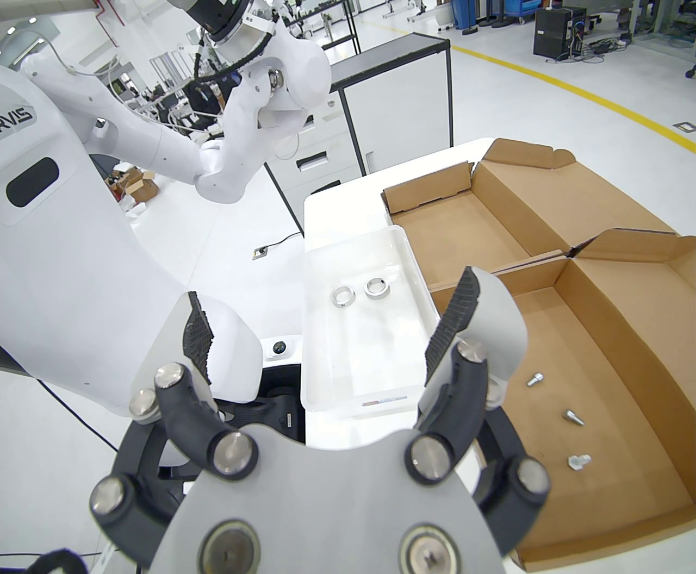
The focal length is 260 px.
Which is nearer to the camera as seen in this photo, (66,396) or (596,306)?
(596,306)

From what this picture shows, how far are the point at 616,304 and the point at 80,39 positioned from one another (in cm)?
724.1

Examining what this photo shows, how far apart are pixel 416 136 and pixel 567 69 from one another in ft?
9.586

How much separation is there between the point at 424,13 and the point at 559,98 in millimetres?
3769

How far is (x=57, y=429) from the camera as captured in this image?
5.240 feet

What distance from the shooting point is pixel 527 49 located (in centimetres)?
293.4

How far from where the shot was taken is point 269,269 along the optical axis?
74.73 inches

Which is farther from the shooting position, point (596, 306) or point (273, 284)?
point (273, 284)

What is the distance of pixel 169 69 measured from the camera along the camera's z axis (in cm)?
418.9

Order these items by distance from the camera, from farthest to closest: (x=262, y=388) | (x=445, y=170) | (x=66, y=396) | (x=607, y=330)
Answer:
(x=66, y=396) > (x=445, y=170) > (x=262, y=388) > (x=607, y=330)

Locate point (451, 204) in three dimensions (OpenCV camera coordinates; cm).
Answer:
(27.3, -17.2, 61.0)

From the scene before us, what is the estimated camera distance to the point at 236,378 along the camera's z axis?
460 millimetres

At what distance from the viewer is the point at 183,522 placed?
0.047 metres

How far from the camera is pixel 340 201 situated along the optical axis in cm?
79.2

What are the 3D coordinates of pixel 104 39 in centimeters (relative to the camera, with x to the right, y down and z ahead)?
(-409.1, -420.6, 413.4)

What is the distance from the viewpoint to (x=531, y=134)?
1892 millimetres

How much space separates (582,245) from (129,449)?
530 millimetres

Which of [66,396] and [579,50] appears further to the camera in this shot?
[579,50]

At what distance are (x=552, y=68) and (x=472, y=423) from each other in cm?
395.1

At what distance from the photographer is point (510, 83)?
2.502 m

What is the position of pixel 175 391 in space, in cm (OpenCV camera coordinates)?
(-4.4, 3.1, 7.0)

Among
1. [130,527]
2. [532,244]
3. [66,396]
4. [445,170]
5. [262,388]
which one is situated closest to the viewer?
[130,527]

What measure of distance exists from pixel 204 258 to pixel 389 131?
2023 mm
